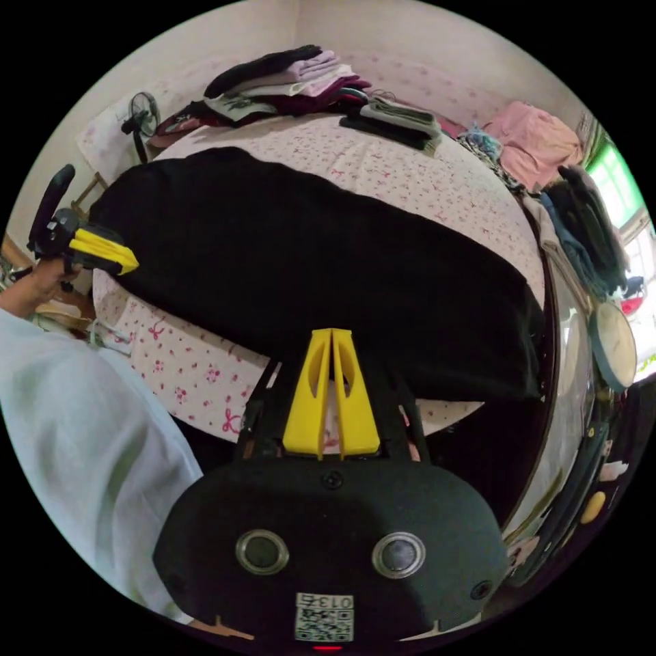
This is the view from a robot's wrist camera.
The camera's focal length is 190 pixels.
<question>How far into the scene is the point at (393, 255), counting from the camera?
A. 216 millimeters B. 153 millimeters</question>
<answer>A</answer>
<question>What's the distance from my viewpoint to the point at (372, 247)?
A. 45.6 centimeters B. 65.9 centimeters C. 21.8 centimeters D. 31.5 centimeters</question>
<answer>C</answer>
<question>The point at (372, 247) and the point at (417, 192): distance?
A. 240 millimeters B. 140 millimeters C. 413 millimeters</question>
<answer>A</answer>
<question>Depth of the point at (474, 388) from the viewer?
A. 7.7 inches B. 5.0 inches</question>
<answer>A</answer>
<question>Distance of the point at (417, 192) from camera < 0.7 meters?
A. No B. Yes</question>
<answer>B</answer>
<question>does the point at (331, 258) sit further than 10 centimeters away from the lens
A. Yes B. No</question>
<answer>A</answer>
